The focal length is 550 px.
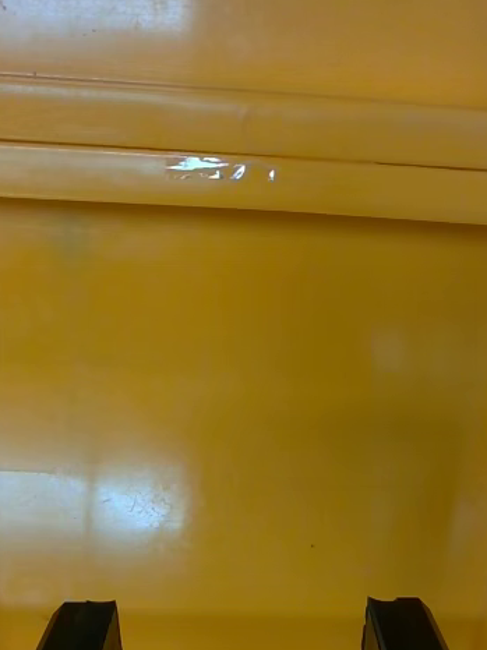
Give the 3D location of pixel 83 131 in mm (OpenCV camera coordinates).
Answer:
(-44, -53, 154)

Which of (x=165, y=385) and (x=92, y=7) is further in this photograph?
(x=165, y=385)

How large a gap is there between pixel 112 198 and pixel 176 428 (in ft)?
0.42

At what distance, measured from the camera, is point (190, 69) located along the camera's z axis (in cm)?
20.9

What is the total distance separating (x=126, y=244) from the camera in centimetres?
22.8

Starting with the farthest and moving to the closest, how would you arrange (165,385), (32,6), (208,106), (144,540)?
(144,540) > (165,385) > (32,6) > (208,106)

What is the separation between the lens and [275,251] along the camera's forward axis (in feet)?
0.76

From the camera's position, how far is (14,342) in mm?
240

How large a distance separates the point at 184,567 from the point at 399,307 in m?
0.17

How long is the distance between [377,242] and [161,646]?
0.823 feet

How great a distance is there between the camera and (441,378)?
0.823ft

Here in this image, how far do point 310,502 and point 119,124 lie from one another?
0.651ft

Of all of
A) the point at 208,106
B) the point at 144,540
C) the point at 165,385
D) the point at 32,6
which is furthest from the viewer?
the point at 144,540

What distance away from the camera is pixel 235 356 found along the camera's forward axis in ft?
0.80

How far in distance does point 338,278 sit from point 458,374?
74 millimetres

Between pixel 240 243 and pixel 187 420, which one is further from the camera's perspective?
pixel 187 420

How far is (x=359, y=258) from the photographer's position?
23.2 cm

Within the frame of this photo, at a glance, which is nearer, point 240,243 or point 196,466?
point 240,243

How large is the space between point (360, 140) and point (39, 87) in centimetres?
8.9

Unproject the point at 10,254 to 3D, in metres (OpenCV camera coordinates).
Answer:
(-0.096, -0.029, 0.228)

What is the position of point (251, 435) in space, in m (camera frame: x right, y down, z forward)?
(0.004, 0.053, 0.258)

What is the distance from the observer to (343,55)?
208 millimetres

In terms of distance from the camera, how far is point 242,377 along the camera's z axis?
9.77 inches
